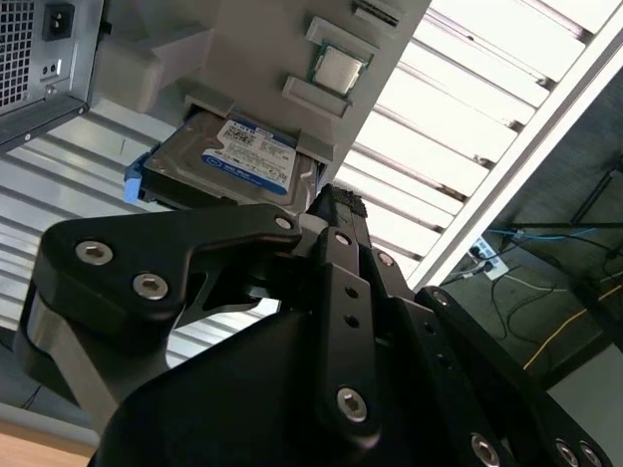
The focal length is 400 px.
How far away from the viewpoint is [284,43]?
312 mm

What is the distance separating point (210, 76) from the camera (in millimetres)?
328

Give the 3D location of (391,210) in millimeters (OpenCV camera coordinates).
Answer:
(80, -23, 399)

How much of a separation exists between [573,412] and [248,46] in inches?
75.56

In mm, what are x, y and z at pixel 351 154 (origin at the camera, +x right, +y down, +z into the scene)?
(37, -73, 368)

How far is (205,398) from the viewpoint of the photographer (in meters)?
0.061

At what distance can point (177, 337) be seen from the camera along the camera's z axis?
1.681 ft

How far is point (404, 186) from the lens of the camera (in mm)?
384

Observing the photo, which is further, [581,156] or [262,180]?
[581,156]

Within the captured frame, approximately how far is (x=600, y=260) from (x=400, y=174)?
1.357 m

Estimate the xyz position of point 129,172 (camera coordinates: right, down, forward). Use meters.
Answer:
(-0.098, -0.033, 0.211)

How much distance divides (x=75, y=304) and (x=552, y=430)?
0.099m

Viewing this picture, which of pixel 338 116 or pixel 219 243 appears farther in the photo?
pixel 338 116

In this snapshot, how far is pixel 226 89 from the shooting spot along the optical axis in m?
0.333

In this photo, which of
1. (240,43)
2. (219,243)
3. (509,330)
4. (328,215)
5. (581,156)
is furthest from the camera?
(509,330)

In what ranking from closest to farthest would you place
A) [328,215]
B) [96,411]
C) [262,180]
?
1. [96,411]
2. [328,215]
3. [262,180]

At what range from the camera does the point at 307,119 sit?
1.127ft

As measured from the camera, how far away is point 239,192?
23.3 cm

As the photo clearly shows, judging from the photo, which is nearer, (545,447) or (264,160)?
(545,447)

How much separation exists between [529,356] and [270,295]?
1.882 m

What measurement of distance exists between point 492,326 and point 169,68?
1637 millimetres

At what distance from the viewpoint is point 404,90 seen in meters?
0.335

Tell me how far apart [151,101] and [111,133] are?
18.7cm
